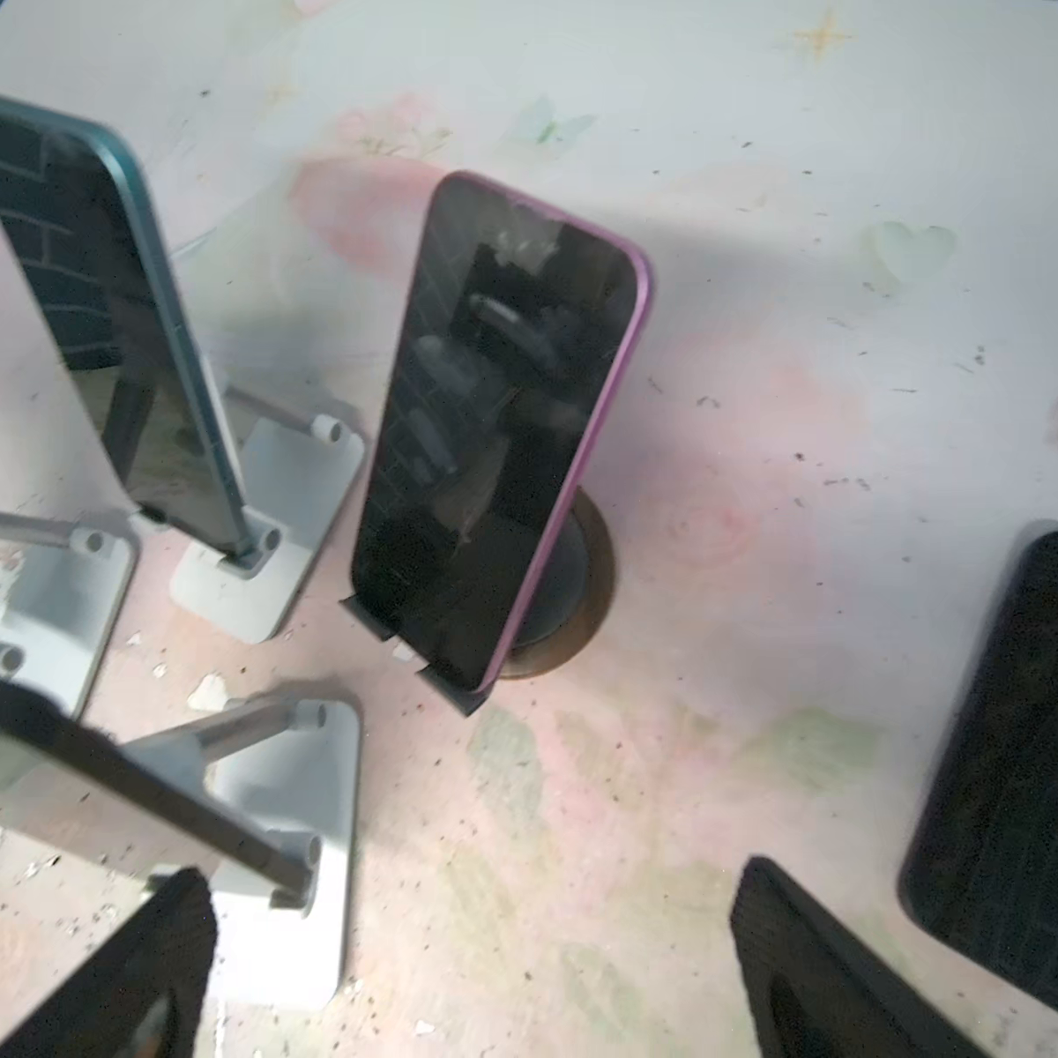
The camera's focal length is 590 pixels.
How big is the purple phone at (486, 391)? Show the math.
Physical span ≈ 14.5 cm
Edges: (394, 633), (556, 209)
Span in pixels = sqrt((556 - 394)^2 + (633 - 209)^2) = 454 px
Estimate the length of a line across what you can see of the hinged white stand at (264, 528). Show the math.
Physical span ≈ 11.0 cm
Edges: (214, 624), (325, 416)
Span in pixels = sqrt((325 - 214)^2 + (624 - 416)^2) = 236 px
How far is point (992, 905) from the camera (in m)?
0.20
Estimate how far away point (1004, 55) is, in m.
0.30
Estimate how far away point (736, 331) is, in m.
0.28
